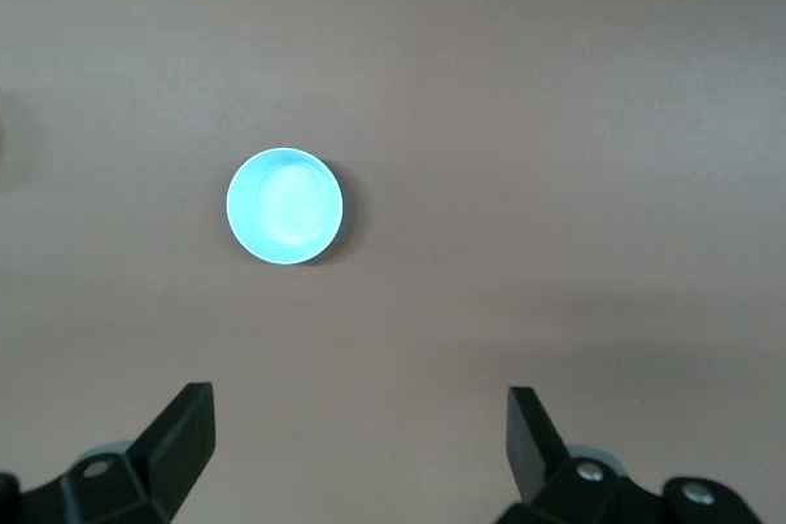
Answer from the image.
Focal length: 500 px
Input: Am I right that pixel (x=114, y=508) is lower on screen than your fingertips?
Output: yes
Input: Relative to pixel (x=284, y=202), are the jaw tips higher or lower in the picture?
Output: lower
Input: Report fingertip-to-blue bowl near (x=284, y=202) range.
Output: 415 mm
